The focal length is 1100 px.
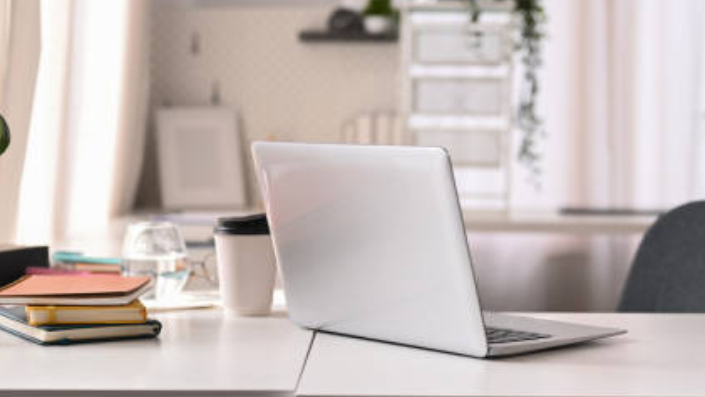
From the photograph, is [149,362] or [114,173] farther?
[114,173]

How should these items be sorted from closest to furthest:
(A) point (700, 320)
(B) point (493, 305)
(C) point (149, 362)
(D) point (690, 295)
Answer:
(C) point (149, 362)
(A) point (700, 320)
(D) point (690, 295)
(B) point (493, 305)

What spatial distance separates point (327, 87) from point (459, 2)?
66cm

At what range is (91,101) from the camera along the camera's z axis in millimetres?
3415

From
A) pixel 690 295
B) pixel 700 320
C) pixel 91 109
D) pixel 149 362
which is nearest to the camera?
pixel 149 362

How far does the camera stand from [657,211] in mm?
4063

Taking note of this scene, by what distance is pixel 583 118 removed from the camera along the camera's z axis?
4.13 m

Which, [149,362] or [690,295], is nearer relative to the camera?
[149,362]

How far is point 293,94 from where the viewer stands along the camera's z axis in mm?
4040

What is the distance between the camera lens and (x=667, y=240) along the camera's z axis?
76.8 inches

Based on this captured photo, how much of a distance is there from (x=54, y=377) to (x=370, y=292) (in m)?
0.39

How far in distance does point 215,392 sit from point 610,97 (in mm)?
3258

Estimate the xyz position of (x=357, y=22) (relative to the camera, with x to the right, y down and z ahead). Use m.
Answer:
(0.02, -0.63, 3.90)

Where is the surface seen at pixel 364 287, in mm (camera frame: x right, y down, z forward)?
(14, 109, 1360)

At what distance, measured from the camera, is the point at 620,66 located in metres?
4.12

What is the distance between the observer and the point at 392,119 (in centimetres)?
393

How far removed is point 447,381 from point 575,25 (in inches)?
124

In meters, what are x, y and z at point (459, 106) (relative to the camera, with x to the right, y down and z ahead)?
(0.35, -0.30, 3.59)

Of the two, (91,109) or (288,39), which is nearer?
(91,109)

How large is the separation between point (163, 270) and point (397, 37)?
7.69ft

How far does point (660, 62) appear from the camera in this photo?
13.5 ft

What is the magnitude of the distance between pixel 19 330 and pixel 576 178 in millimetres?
3004

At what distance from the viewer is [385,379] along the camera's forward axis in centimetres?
116
